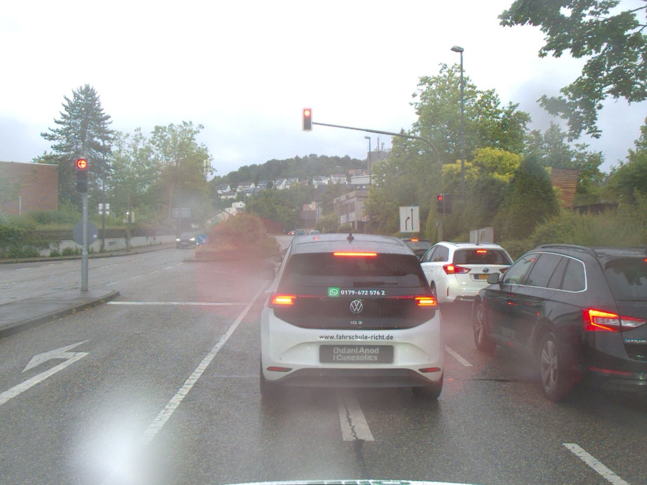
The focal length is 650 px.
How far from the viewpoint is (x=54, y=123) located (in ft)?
258

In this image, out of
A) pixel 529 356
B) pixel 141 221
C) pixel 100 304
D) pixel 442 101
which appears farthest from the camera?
pixel 141 221

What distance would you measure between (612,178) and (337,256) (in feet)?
73.1

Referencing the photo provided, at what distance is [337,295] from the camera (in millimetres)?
5802

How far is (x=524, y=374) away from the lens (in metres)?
7.66

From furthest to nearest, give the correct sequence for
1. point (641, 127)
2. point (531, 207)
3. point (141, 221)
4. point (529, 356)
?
1. point (141, 221)
2. point (641, 127)
3. point (531, 207)
4. point (529, 356)

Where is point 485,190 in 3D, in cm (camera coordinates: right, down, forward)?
(736, -225, 2969)

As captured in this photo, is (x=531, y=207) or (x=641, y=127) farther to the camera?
(x=641, y=127)

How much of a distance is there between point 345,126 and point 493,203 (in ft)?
24.2

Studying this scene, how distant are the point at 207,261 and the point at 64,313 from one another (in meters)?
22.4

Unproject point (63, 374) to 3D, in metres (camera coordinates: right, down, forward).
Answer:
(-2.88, 1.40, 7.24)

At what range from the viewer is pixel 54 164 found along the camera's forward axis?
7972cm

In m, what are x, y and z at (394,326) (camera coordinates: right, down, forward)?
(0.64, 0.72, 5.83)

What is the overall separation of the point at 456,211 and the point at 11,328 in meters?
25.3

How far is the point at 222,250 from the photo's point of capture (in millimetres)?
36128

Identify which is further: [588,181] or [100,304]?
[588,181]

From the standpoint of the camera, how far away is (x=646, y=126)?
47.9 metres

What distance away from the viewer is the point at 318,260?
5.95m

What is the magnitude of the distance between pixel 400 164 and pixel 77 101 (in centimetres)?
4392

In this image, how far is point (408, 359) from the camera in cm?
574

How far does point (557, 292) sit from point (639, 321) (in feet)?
2.73

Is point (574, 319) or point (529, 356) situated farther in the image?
point (529, 356)

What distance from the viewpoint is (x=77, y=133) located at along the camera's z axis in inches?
3128
